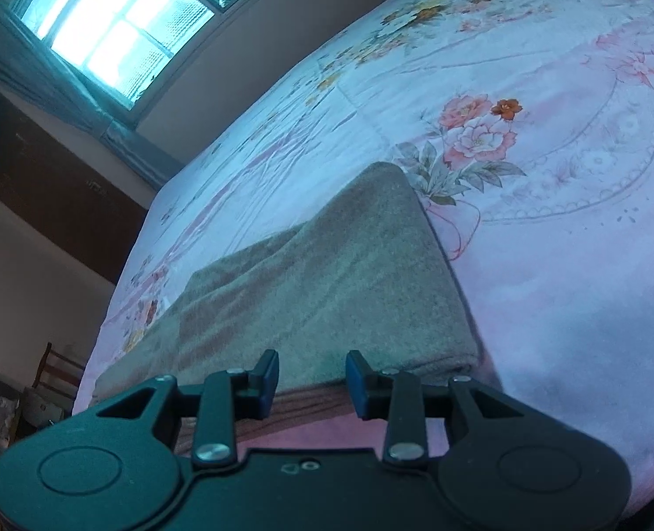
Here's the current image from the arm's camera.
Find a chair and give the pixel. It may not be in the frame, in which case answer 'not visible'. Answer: [56, 370]
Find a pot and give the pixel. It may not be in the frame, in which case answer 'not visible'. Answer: not visible
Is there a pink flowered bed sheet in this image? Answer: yep
